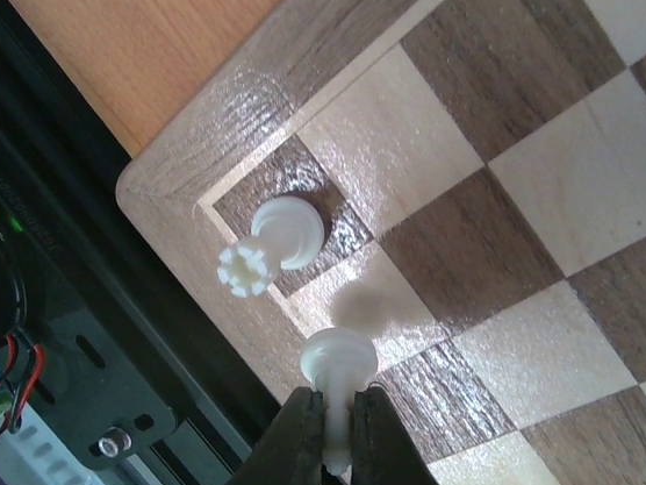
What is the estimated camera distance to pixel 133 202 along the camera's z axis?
0.409 ft

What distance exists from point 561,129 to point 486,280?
3.5cm

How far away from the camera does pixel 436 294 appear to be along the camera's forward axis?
0.350ft

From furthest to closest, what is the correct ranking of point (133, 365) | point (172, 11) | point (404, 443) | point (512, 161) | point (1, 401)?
point (1, 401)
point (133, 365)
point (172, 11)
point (512, 161)
point (404, 443)

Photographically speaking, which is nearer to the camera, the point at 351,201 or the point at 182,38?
the point at 351,201

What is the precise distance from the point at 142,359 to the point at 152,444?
5.1 centimetres

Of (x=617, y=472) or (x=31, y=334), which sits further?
(x=31, y=334)

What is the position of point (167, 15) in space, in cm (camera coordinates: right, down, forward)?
(-4.4, -6.4, 13.0)

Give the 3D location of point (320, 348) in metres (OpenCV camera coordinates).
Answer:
(-0.001, 0.024, 0.102)

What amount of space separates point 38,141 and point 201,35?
3.53 inches

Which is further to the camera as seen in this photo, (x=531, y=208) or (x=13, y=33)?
(x=13, y=33)

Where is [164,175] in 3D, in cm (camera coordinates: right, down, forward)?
(-4.1, -1.7, 11.9)

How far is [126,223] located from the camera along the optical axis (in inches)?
7.07

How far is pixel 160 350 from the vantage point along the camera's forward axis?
178 millimetres

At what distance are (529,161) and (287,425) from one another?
6.8cm

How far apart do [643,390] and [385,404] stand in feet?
0.214

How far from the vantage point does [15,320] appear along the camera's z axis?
172 millimetres

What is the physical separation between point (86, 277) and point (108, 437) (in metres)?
0.067

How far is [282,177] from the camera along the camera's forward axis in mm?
109

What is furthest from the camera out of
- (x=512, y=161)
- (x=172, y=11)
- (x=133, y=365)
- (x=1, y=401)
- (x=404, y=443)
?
(x=1, y=401)

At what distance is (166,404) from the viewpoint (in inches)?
6.83

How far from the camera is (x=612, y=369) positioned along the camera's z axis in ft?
0.327

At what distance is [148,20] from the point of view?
13.2cm
